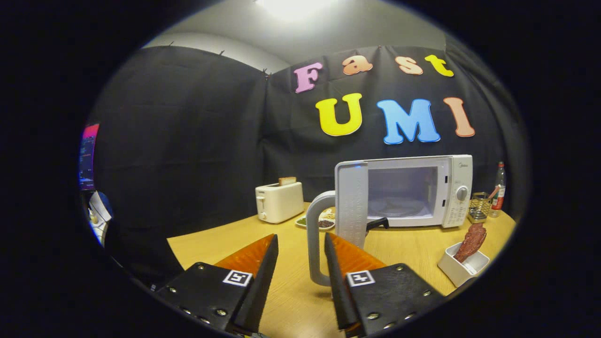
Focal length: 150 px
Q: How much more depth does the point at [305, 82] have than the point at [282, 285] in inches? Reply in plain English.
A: Taking the point at [282, 285] as the reference, the point at [305, 82] is farther away by 30 inches.
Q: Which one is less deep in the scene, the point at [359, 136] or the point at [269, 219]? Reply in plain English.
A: Weighing the point at [359, 136] against the point at [269, 219] for camera distance, the nearer is the point at [269, 219].
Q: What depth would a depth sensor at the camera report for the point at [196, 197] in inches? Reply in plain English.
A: The distance from the camera to the point at [196, 197] comes out to 27 inches.
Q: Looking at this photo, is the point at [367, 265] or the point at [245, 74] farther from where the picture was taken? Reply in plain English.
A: Ranking the point at [367, 265] and the point at [245, 74] by depth, the farther comes out as the point at [245, 74].
